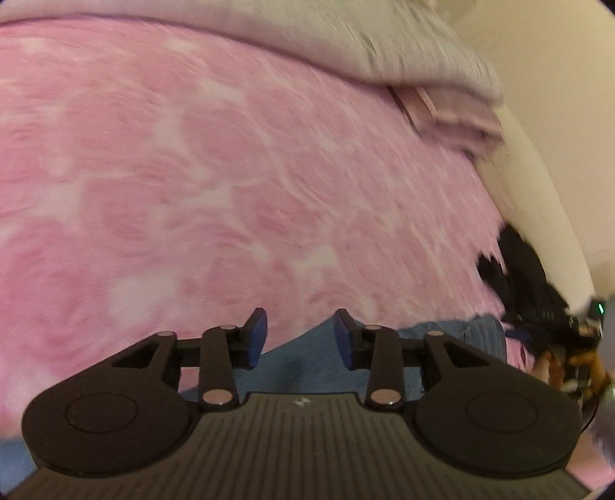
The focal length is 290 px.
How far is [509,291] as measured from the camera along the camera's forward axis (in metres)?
0.587

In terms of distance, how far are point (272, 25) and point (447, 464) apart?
628 millimetres

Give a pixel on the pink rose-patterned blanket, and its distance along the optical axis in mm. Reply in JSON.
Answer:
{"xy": [231, 173], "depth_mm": 304}

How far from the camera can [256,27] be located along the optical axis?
1.395ft

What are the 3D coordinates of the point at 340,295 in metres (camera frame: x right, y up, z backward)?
(0.039, -0.052, -0.314)

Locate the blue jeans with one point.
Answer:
(308, 365)

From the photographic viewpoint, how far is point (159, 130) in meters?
0.272

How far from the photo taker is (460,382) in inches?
2.40

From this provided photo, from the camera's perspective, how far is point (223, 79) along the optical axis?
0.370 meters

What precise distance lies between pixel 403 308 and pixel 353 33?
60.2 cm

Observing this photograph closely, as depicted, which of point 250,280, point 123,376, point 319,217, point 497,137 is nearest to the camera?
point 123,376

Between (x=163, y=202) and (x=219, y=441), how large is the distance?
0.244m

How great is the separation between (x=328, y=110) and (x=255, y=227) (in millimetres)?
331

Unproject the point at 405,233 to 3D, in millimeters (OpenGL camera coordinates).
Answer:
(162, 25, -444)

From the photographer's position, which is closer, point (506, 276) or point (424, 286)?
point (424, 286)

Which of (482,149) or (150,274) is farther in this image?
(482,149)

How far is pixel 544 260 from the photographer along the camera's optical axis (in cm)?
77.3

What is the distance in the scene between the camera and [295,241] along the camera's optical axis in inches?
12.25

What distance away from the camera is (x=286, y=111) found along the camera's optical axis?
16.42 inches
